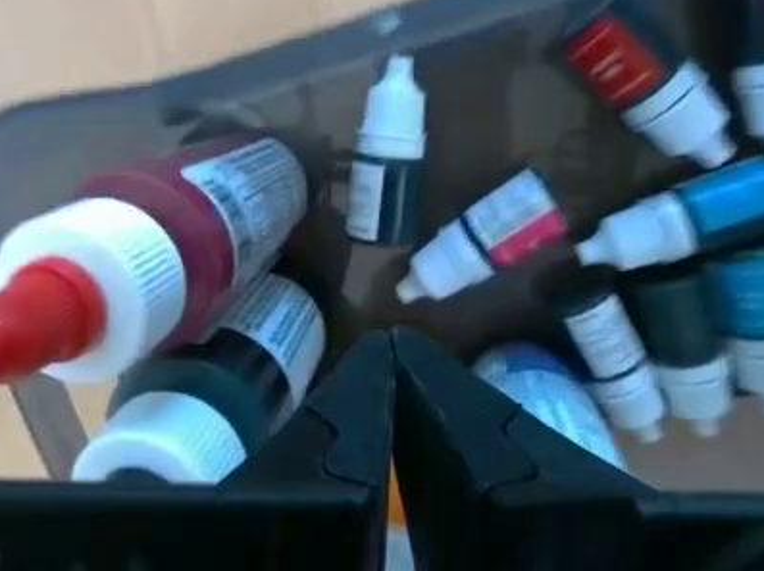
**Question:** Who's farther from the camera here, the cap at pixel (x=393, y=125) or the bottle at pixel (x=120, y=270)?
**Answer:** cap

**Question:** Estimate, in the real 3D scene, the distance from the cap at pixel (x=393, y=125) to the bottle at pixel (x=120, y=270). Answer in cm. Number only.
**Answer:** 9.0

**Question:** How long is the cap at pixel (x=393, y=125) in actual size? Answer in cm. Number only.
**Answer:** 2.7

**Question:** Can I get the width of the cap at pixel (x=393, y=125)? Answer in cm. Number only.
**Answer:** 1.5

